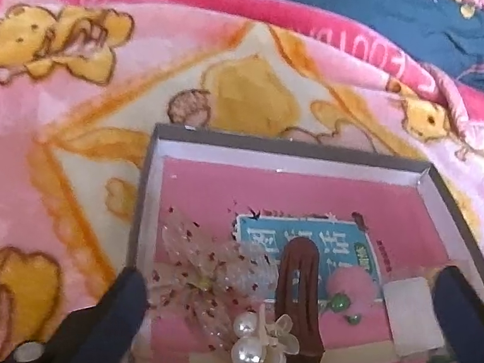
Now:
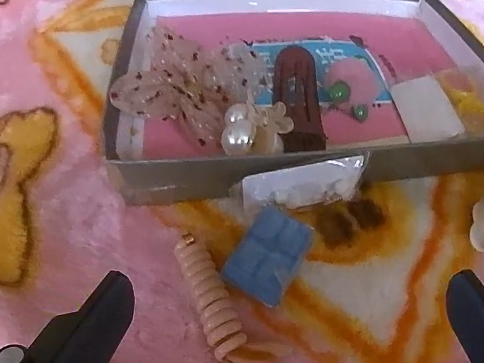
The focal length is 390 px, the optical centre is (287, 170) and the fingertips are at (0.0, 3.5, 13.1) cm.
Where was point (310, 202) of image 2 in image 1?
out of view
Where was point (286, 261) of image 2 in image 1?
out of view
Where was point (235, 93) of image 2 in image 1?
[245, 297]
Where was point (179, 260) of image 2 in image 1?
out of view
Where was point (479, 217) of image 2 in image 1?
out of view
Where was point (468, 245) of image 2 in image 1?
out of view
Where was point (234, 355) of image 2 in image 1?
out of view
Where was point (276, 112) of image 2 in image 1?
[283, 327]
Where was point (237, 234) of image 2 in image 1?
out of view
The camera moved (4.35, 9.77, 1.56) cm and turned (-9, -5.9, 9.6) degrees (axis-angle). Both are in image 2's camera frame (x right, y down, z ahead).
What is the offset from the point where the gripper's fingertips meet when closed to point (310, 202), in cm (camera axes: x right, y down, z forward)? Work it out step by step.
Same point in image 1: out of view, so can't triangulate
Estimated depth ~ 21.3 cm
Right of the camera = (x - centre x) * depth / focal length = (310 - 287) * 21.3 / 390 = 1.3 cm
Down from the camera = (y - centre y) * depth / focal length = (202 - 170) * 21.3 / 390 = 1.7 cm
From the fingertips = (right, down, depth) - fingertips = (1.3, 1.7, 21.3) - (0.0, 3.5, 13.1) = (1.3, -1.8, 8.2) cm
Between the fingers? no
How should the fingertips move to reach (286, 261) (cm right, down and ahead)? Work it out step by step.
Same point in image 1: out of view, so can't triangulate
Estimated depth ~ 18.0 cm
Right of the camera = (x - centre x) * depth / focal length = (286 - 287) * 18.0 / 390 = 0.0 cm
Down from the camera = (y - centre y) * depth / focal length = (261 - 170) * 18.0 / 390 = 4.2 cm
From the fingertips = (right, down, depth) - fingertips = (0.0, 4.2, 18.0) - (0.0, 3.5, 13.1) = (0.0, 0.7, 4.9) cm
Between the fingers? no
